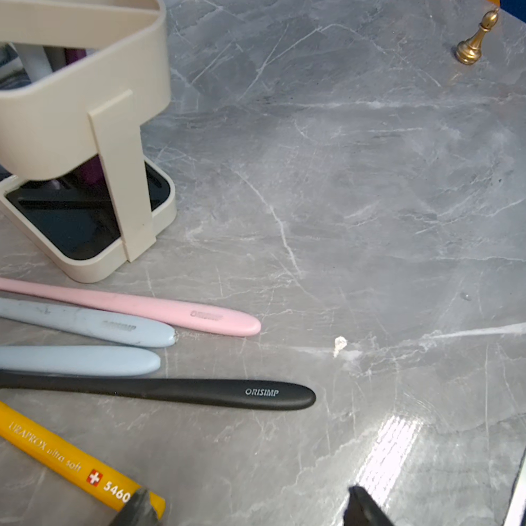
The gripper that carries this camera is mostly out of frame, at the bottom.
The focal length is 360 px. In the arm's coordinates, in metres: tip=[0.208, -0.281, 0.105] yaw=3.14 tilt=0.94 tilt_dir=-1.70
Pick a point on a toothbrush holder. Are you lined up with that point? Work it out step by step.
Toothbrush holder: pixel (62, 121)
Where the gripper would land if it went straight down: (222, 499)
Gap right in the picture ≈ -0.068 m
Gap up in the picture ≈ 0.112 m
Picture right, in the arm's axes = (cos(yaw), sin(yaw)) = (cos(3.14), sin(3.14)) = (-1.000, 0.002)
Picture up, in the arm's axes = (-sin(yaw), cos(yaw)) = (-0.002, -1.000)
Move = gap right × picture right + gap up × picture up = -0.068 × (-1.000, 0.002) + 0.112 × (-0.002, -1.000) = (0.068, -0.112) m
Goal = tip + move = (0.208, -0.281) + (0.068, -0.112) = (0.276, -0.393) m
Length of the move = √(0.068² + (-0.112)²) = 0.131 m
Lined up (within 0.02 m)? 0.131 ≥ 0.02, so no
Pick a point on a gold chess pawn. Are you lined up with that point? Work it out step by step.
Gold chess pawn: pixel (475, 40)
Where the gripper would land if it went straight down: (222, 499)
Gap right in the picture ≈ 0.234 m
Gap up in the picture ≈ 0.374 m
Picture right, in the arm's axes = (cos(yaw), sin(yaw)) = (cos(3.14), sin(3.14)) = (-1.000, 0.002)
Picture up, in the arm's axes = (-sin(yaw), cos(yaw)) = (-0.002, -1.000)
Move = gap right × picture right + gap up × picture up = 0.234 × (-1.000, 0.002) + 0.374 × (-0.002, -1.000) = (-0.235, -0.374) m
Goal = tip + move = (0.208, -0.281) + (-0.235, -0.374) = (-0.027, -0.655) m
Length of the move = √((-0.235)² + (-0.374)²) = 0.442 m
Lined up (within 0.02 m)? 0.442 ≥ 0.02, so no
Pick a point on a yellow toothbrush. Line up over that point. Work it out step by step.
Yellow toothbrush: pixel (29, 434)
Where the gripper would land if it went straight down: (222, 499)
Gap right in the picture ≈ -0.091 m
Gap up in the picture ≈ 0.026 m
Picture right, in the arm's axes = (cos(yaw), sin(yaw)) = (cos(3.14), sin(3.14)) = (-1.000, 0.002)
Picture up, in the arm's axes = (-sin(yaw), cos(yaw)) = (-0.002, -1.000)
Move = gap right × picture right + gap up × picture up = -0.091 × (-1.000, 0.002) + 0.026 × (-0.002, -1.000) = (0.091, -0.026) m
Goal = tip + move = (0.208, -0.281) + (0.091, -0.026) = (0.299, -0.307) m
Length of the move = √(0.091² + (-0.026)²) = 0.095 m
Lined up already (within 0.02 m)? 0.095 ≥ 0.02, so no
